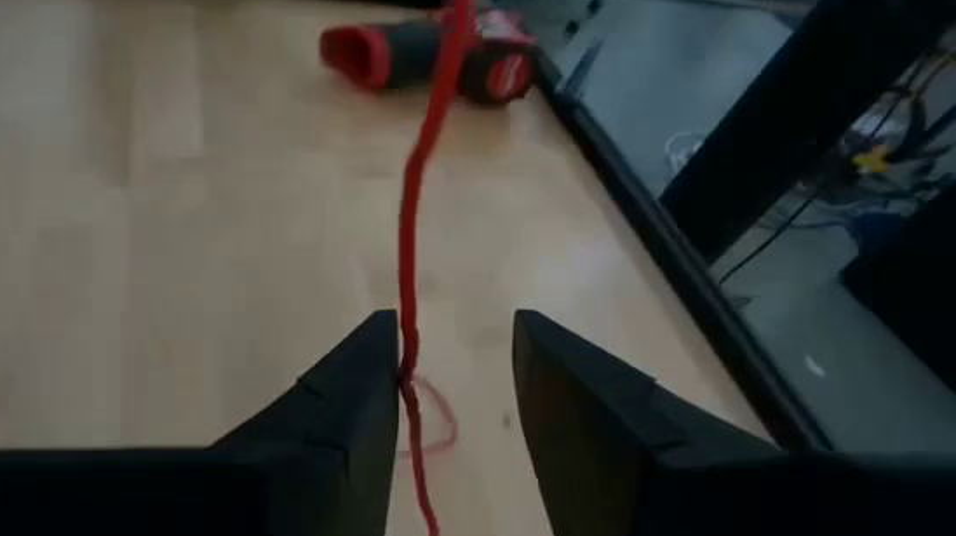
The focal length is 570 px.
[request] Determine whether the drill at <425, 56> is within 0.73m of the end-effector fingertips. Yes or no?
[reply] yes
